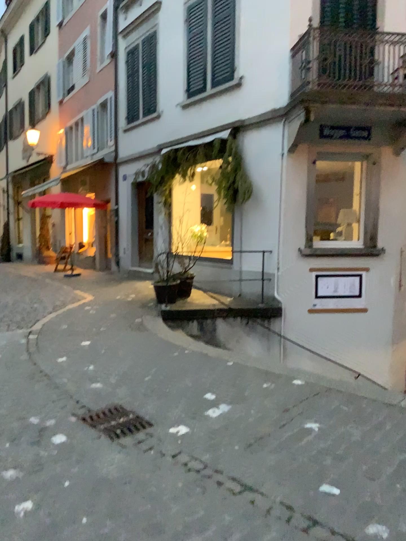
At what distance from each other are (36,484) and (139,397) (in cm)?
133

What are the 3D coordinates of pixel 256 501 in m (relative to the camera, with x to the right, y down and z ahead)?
(0.28, 1.23, 2.33)

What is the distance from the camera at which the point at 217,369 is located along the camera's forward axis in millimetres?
4270

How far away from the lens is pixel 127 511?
7.31 ft

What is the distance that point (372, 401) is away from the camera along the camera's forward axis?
3.50 metres

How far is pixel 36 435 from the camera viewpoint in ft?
9.90

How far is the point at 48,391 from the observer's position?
3814 mm

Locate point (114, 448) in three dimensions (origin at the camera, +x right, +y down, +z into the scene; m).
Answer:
(-0.57, 1.18, 2.89)

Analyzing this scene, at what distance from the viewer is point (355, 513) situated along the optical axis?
222 centimetres

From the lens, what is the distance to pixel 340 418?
3.22m

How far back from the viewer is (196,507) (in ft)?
7.47

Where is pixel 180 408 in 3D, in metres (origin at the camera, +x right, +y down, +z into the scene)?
(-0.18, 1.12, 3.50)

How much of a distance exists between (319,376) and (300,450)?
1355 mm

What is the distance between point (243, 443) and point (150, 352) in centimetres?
202

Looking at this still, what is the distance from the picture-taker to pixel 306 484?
8.07ft
